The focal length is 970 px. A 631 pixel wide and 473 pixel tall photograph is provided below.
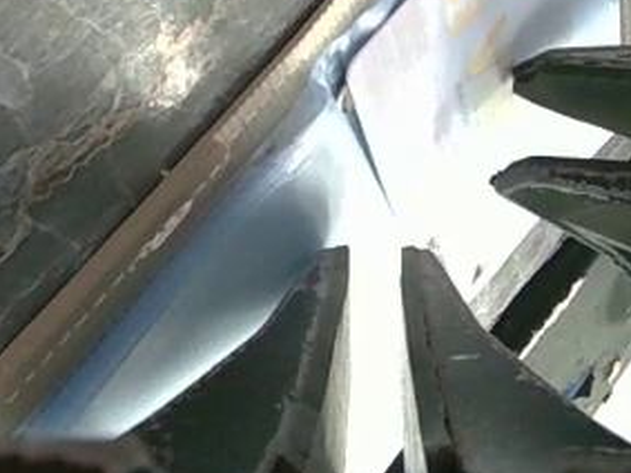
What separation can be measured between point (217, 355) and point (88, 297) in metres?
0.033

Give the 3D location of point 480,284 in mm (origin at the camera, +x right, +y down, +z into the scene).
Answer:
(39, 11, 229)

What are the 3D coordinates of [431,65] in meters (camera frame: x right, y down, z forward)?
(0.019, -0.029, 0.159)

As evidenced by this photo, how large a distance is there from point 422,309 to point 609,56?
0.253 ft

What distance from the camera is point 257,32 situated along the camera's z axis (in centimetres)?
12.7

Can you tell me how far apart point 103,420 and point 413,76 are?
70mm

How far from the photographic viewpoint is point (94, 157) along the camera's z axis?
0.115 m

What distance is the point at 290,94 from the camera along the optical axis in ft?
0.446

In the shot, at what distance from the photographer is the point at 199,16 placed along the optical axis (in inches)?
4.61

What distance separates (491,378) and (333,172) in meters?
0.066

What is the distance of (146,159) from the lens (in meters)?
0.122

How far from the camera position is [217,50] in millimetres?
123

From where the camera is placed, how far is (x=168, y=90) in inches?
4.69

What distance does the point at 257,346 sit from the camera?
10.4 centimetres

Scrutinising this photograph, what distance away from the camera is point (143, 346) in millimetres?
137

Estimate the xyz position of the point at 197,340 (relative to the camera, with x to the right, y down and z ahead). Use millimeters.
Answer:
(-17, 15, 146)
